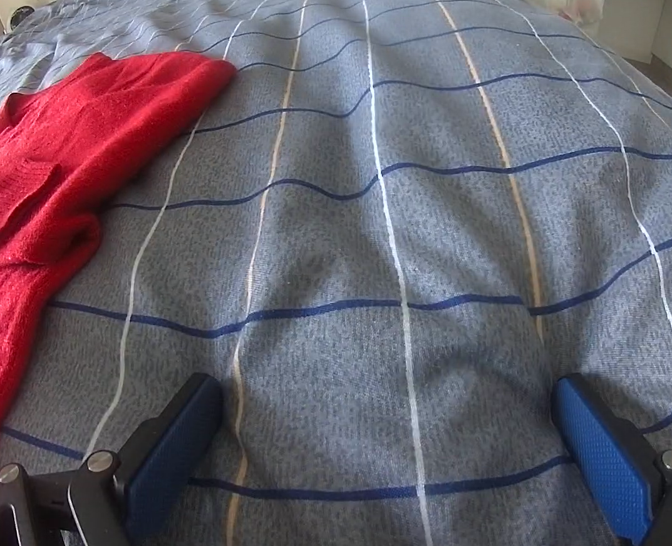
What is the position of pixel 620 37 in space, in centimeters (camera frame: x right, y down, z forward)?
(148.5, -128.9, 135.5)

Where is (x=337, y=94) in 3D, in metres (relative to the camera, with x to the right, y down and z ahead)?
(-0.001, -0.084, 0.169)

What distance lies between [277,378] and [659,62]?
253.5cm

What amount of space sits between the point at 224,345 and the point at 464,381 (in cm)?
6.1

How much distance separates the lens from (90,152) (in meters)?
0.155

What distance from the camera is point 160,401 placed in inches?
3.50

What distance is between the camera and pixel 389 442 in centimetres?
8.1

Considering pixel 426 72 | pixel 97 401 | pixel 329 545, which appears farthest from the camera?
pixel 426 72

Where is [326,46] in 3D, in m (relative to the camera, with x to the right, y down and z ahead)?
(-0.009, -0.131, 0.197)

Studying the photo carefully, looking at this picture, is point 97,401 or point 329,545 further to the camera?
point 97,401

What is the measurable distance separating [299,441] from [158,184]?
121 millimetres

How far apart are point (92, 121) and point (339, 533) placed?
0.727 feet

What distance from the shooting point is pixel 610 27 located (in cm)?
132.4

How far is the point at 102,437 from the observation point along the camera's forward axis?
0.266 ft

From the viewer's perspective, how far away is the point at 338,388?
0.089 metres

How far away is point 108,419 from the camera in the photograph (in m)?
0.085

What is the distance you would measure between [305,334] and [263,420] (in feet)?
0.081

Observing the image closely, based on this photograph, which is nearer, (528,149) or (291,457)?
(291,457)

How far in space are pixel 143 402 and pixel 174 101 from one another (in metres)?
0.141

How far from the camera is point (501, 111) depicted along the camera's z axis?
134mm

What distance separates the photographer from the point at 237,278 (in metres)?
0.111

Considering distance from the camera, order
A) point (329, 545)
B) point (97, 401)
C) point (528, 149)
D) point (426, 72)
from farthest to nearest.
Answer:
point (426, 72) > point (528, 149) > point (97, 401) > point (329, 545)

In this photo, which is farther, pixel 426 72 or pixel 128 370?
pixel 426 72
